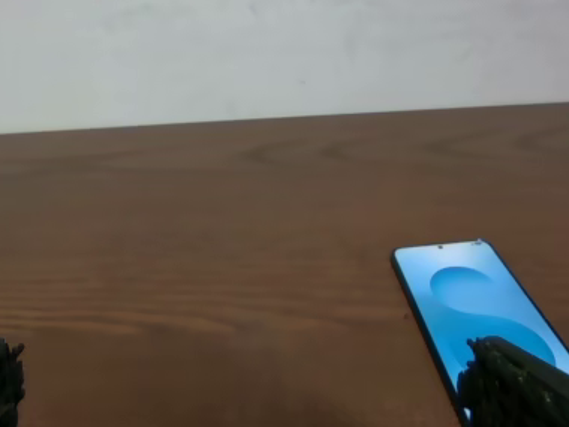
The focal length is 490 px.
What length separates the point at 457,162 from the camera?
50.5 centimetres

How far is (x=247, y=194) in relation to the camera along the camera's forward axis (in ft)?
1.526

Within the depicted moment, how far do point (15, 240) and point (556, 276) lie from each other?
431mm

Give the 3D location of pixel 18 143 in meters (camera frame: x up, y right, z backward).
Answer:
(0.089, -0.337, -0.582)

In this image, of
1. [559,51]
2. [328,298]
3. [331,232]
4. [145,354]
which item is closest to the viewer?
[145,354]

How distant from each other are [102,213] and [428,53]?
1.356 feet

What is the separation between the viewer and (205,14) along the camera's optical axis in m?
0.544

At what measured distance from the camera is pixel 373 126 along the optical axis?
58.1 cm

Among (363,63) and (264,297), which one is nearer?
(264,297)

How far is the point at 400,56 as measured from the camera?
0.583 meters

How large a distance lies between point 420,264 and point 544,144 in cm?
26.8

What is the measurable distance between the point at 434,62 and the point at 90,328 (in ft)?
1.585

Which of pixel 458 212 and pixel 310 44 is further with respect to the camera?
pixel 310 44

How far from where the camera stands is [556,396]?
80 millimetres

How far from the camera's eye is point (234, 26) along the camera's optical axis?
553 millimetres

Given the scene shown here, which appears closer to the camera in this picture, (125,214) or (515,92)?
(125,214)

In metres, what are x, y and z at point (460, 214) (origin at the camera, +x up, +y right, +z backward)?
(-0.001, 0.147, -0.426)

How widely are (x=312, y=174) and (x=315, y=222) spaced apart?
0.276ft

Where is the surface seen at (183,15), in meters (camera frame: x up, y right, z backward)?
(0.228, -0.117, -0.544)

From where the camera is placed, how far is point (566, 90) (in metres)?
0.620

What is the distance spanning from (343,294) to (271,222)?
4.05 inches

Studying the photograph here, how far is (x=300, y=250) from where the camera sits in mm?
391

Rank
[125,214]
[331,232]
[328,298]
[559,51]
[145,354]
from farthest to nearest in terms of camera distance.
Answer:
[559,51], [125,214], [331,232], [328,298], [145,354]
